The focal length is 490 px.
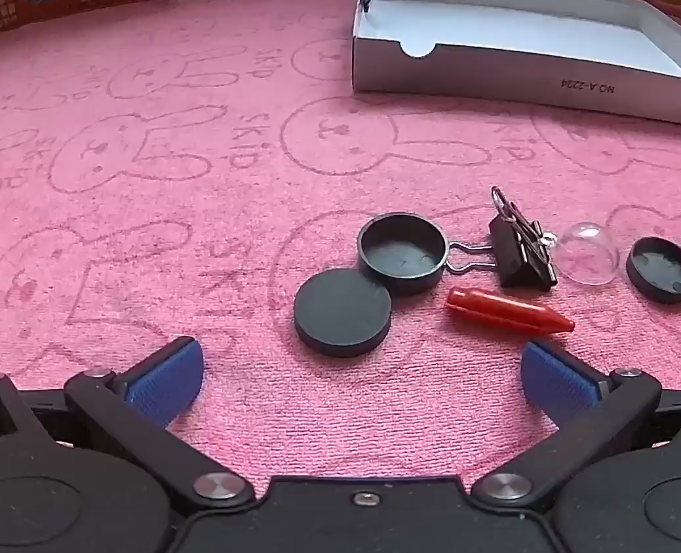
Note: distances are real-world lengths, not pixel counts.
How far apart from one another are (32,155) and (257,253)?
183 mm

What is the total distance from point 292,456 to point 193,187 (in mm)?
140

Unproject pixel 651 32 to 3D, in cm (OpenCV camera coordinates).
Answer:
(32.0, -24.4, 38.2)

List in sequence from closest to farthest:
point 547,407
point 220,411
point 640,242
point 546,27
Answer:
point 547,407, point 220,411, point 640,242, point 546,27

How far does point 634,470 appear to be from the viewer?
0.057m

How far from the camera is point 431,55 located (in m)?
0.261

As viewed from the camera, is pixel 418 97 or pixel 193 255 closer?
pixel 193 255

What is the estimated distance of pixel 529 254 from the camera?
0.564ft

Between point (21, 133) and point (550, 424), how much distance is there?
35.0 centimetres

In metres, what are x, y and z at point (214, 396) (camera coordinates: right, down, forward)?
(-0.041, 0.039, 0.153)

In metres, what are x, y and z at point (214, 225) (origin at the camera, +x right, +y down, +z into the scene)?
(-0.055, -0.021, 0.206)

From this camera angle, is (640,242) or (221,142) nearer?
(640,242)

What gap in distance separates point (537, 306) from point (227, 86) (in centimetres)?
24.3

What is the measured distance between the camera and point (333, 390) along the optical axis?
154 mm

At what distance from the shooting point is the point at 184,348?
0.443ft

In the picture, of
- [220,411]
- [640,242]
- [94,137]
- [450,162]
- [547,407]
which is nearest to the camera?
[547,407]

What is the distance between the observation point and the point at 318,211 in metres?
0.211

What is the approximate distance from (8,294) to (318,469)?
153mm

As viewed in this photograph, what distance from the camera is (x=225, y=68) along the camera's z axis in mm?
322

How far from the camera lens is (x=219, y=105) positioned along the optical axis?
0.924 ft

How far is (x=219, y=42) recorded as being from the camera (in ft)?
1.189

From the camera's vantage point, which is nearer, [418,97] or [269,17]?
[418,97]
